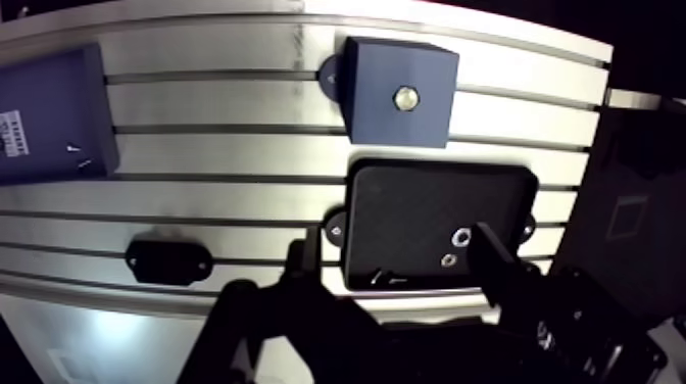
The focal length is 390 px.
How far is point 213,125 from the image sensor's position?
34.6 cm

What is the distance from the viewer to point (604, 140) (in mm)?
1431

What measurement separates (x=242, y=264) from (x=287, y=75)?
0.686ft

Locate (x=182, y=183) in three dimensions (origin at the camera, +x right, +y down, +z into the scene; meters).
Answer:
(-0.143, -0.012, 0.367)

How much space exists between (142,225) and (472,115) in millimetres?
355

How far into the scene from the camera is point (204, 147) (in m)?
0.351

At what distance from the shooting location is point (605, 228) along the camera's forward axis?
1.668 meters

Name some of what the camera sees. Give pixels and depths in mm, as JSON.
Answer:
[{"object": "black tray", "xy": [429, 204], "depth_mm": 389}, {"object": "thin glint", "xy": [380, 277], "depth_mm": 426}, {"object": "blue block", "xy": [373, 76], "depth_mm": 262}]

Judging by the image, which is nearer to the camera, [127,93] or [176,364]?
[127,93]

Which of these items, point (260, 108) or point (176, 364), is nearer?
point (260, 108)

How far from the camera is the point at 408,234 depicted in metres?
0.404

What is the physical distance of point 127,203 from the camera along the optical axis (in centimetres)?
37.3

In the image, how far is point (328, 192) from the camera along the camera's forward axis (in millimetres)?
381

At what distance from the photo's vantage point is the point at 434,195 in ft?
1.263

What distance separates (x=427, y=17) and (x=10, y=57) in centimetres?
41.3

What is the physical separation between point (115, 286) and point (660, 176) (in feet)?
7.679

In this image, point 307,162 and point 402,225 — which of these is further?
point 402,225

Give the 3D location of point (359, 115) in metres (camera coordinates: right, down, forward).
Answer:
(0.023, -0.057, 0.275)
